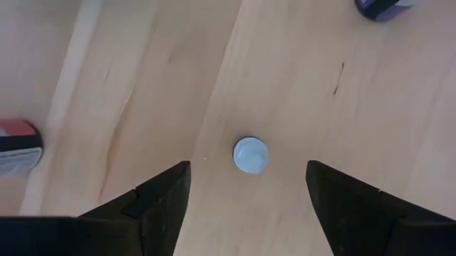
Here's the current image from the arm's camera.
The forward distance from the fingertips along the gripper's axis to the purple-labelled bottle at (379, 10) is 5.4cm.
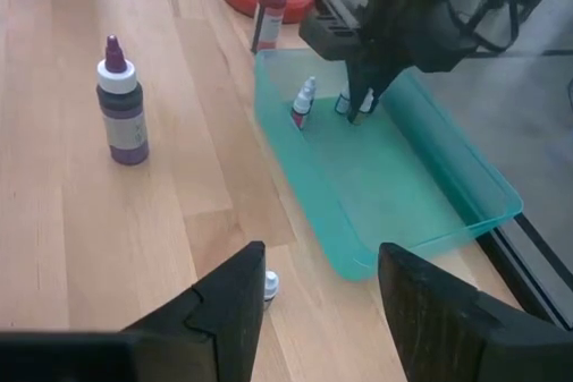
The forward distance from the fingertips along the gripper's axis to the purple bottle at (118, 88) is 19.9cm.
